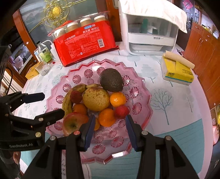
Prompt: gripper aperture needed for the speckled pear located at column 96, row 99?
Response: About 6.9 cm.

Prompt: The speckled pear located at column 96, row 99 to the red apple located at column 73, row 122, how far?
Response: About 7.4 cm.

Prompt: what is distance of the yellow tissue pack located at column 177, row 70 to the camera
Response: About 21.1 cm.

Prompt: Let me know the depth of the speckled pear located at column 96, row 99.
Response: About 18.9 cm.

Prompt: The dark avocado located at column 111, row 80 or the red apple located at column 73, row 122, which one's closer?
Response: The red apple.

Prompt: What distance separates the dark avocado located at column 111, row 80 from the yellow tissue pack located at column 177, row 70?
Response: About 23.5 cm.

